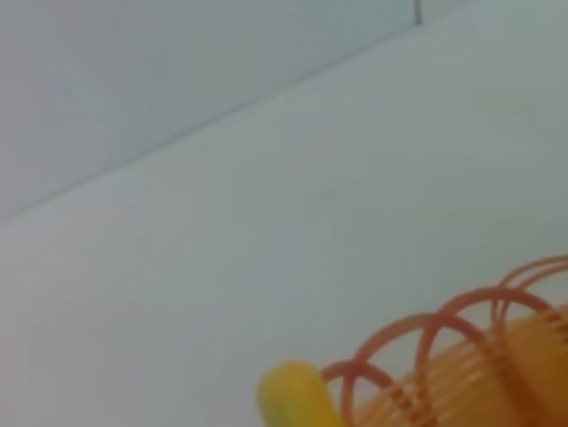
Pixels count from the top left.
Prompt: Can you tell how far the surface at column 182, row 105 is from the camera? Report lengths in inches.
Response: 21.9 inches.

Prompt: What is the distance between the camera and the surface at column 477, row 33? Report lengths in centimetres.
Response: 65.6 centimetres.

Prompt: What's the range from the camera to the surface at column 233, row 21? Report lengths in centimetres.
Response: 56.5 centimetres.

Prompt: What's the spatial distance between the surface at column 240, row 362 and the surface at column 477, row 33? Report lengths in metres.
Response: 0.307 metres.

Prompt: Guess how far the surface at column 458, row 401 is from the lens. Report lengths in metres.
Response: 0.350 metres.

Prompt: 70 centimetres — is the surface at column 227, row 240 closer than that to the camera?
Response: Yes.

